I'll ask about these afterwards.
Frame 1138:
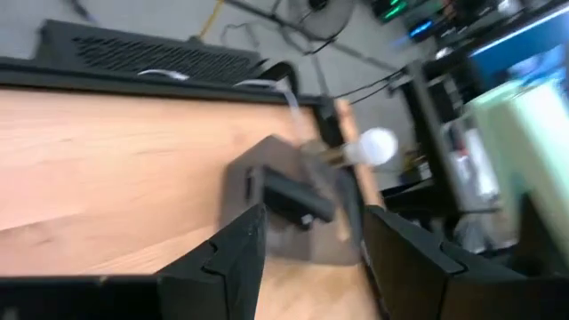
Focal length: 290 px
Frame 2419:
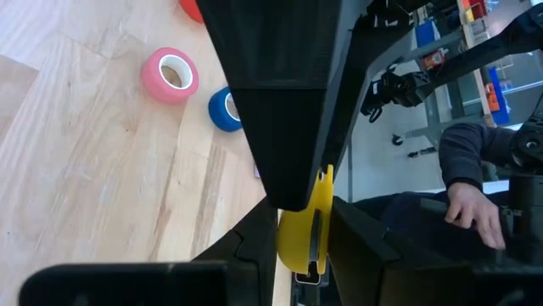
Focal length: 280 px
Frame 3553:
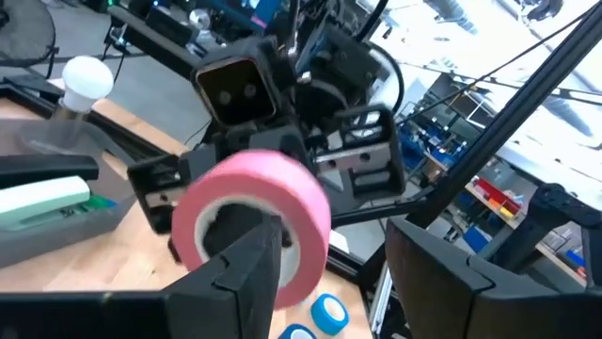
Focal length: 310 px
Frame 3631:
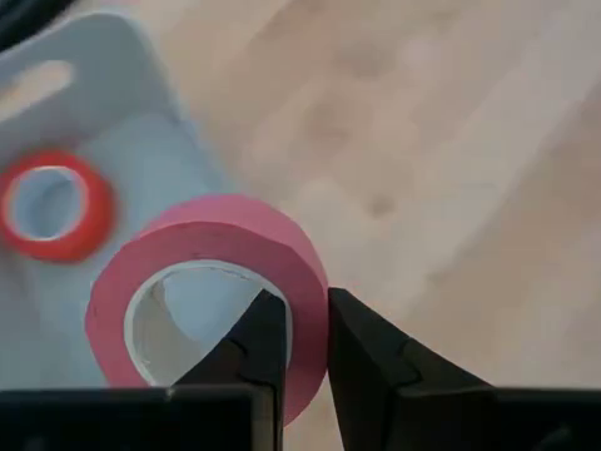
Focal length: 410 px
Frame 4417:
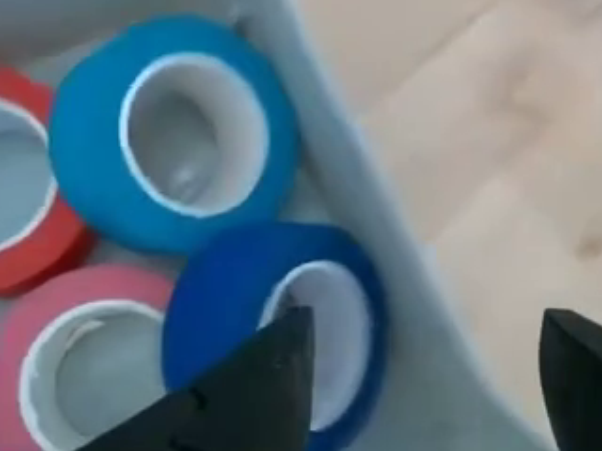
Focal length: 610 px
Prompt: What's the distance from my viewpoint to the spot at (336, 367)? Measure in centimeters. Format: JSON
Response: {"result_cm": 15.7}

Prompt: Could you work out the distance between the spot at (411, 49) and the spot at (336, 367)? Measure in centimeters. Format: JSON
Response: {"result_cm": 11.9}

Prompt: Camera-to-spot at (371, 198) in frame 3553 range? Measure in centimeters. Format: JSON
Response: {"result_cm": 19.0}

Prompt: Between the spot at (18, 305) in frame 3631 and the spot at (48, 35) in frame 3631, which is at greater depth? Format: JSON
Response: {"result": "spot at (18, 305) in frame 3631"}

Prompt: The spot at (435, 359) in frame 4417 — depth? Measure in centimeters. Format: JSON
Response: {"result_cm": 19.5}

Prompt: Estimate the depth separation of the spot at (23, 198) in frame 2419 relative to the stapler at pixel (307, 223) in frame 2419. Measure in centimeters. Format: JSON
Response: {"result_cm": 12.8}

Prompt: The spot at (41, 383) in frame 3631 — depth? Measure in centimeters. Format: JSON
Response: {"result_cm": 18.8}

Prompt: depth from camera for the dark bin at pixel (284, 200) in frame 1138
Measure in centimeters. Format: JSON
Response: {"result_cm": 38.7}

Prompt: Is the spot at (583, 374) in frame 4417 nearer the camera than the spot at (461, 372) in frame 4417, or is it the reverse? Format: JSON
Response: {"result": "spot at (583, 374) in frame 4417"}

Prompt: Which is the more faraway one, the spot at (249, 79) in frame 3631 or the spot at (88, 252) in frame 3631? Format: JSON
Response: {"result": "spot at (249, 79) in frame 3631"}

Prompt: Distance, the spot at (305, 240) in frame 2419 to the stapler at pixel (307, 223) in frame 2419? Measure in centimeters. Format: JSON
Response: {"result_cm": 0.6}

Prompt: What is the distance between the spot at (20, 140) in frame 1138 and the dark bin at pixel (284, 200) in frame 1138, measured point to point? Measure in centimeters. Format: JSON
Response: {"result_cm": 27.3}

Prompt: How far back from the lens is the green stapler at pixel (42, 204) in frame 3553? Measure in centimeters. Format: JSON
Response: {"result_cm": 30.9}

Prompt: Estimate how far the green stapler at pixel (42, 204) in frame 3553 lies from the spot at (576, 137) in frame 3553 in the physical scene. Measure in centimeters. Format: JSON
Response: {"result_cm": 516.2}

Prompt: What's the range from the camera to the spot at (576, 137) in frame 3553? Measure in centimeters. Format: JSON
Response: {"result_cm": 383.6}

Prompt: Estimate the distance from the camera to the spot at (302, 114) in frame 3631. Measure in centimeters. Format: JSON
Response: {"result_cm": 26.0}

